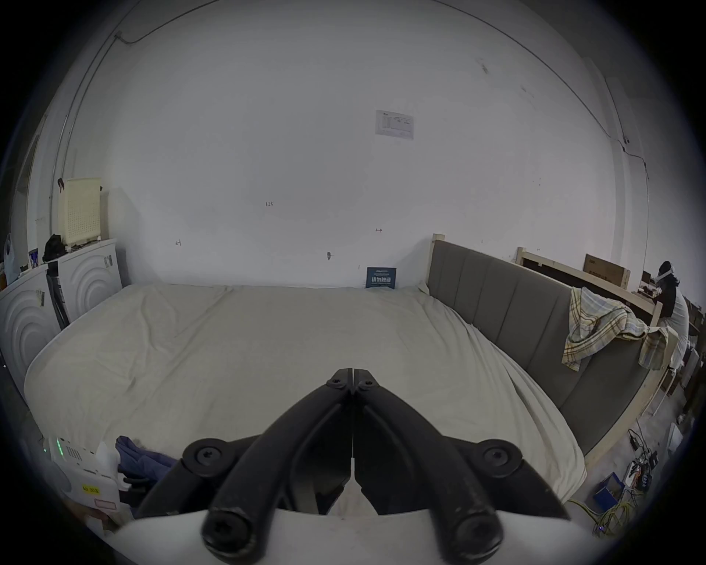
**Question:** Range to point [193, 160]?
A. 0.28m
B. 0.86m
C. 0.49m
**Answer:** B

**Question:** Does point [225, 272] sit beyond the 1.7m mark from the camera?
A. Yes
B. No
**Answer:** B

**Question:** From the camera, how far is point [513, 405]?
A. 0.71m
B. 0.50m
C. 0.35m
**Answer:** C

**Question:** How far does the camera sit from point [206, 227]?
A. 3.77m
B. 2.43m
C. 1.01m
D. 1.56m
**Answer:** C

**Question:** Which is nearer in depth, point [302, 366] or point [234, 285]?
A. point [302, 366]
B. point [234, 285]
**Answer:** A

